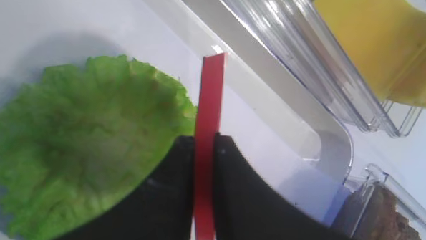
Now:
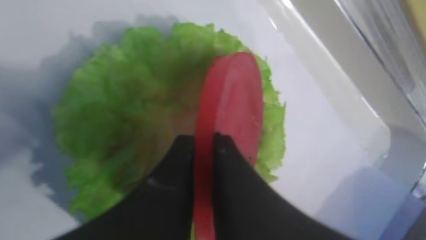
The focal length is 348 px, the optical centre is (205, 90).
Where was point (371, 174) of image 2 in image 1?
[308, 176]
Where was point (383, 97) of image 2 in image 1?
[306, 106]
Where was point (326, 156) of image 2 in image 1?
[263, 163]
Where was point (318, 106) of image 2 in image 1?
[250, 119]
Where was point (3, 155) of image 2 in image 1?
out of view
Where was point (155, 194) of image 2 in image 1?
on the gripper
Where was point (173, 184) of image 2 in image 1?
on the gripper
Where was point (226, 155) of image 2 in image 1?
on the gripper
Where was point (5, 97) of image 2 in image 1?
out of view
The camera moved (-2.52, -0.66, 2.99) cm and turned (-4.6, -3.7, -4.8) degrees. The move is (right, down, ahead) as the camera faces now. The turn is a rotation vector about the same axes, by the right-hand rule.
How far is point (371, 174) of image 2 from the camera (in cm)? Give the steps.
In image 1: (308, 176)
Lens distortion: small
Without the rotation = (308, 176) rotated by (4.6, 3.7, 4.8) degrees = (324, 158)
Shift in x = 324 - 371 = -47 px
Pixels from centre = 324 - 205 = 119 px
Depth = (focal length · move right - pixels from centre · move ahead) / shift = (348 · (-2.52) - 119 · 2.99) / (-47) = (-876.96 - 355.81) / (-47) = -1232.77 / (-47) = 26.2 cm
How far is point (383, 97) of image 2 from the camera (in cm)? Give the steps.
In image 1: (306, 106)
Lens distortion: small
Without the rotation = (306, 106) rotated by (4.6, 3.7, 4.8) degrees = (330, 88)
Shift in x = 330 - 383 = -53 px
Pixels from centre = 330 - 205 = 125 px
Depth = (focal length · move right - pixels from centre · move ahead) / shift = (348 · (-2.52) - 125 · 2.99) / (-53) = (-876.96 - 373.75) / (-53) = -1250.71 / (-53) = 23.6 cm
